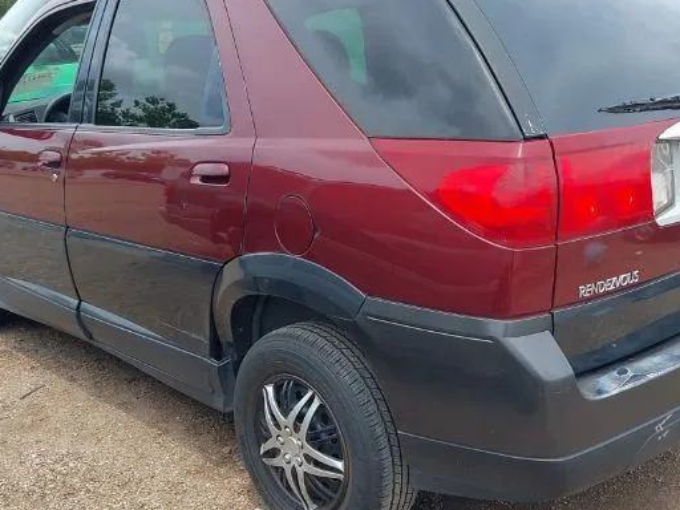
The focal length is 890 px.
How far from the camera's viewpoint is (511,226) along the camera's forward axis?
2.20 m

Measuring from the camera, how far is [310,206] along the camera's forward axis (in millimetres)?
2611

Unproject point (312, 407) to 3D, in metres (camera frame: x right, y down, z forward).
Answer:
(-0.08, 0.47, 2.77)

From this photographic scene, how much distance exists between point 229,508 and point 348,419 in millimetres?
883

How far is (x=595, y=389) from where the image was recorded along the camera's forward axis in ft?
7.60

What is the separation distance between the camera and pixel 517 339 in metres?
2.23

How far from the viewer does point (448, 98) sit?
236 centimetres

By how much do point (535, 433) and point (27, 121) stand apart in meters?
2.95

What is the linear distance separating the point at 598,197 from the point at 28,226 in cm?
273

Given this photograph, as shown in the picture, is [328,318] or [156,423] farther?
[156,423]

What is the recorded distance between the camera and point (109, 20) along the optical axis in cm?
363

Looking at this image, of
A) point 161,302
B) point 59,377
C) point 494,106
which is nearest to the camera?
point 494,106

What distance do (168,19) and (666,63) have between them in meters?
1.79

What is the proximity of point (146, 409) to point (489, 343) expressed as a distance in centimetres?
227

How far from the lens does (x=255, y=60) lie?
290 centimetres

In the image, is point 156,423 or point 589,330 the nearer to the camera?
point 589,330

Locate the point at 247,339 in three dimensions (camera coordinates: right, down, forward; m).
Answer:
(-0.32, 0.29, 3.12)

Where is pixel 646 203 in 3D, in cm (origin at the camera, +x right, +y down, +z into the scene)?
(84, -14, 240)

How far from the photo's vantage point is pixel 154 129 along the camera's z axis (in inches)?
130

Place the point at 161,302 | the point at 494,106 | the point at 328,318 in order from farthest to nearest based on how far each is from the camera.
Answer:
the point at 161,302
the point at 328,318
the point at 494,106

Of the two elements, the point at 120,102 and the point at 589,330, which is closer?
the point at 589,330

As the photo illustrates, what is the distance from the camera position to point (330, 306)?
8.45 ft

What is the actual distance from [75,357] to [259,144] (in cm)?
241
